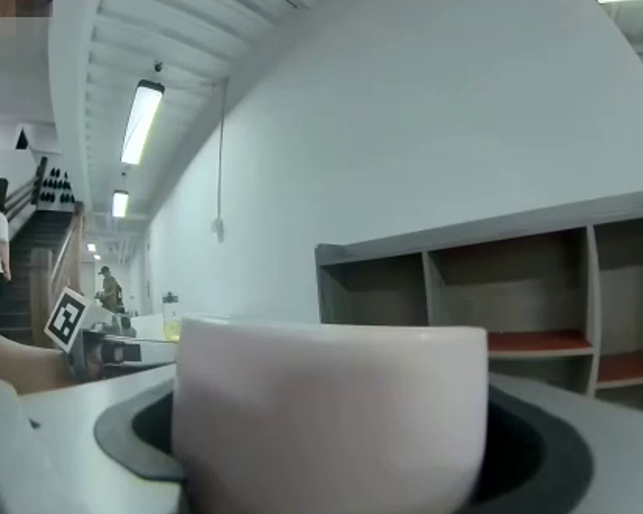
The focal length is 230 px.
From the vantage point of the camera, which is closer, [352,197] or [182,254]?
[352,197]

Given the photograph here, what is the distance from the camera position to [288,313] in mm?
988

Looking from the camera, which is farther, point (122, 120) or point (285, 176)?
point (122, 120)

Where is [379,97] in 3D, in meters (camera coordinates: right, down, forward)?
(0.193, -0.539, 0.689)

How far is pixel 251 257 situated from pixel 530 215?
1145 mm

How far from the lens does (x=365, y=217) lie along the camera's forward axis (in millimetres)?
732

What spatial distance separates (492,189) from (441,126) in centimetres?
22.8

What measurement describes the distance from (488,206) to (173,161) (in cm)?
321.0

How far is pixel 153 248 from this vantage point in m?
3.231

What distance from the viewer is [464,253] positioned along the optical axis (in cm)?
51.8

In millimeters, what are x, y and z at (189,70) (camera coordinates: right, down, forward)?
(-1053, -1466, 1423)

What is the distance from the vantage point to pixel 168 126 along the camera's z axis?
202.1 cm

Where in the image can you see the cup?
(332, 455)

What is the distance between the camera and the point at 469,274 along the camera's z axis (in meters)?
0.510

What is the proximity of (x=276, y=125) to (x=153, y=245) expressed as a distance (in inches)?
128.38

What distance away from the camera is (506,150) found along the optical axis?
1.459ft

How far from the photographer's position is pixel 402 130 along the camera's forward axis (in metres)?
0.638

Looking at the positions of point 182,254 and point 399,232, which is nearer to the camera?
point 399,232
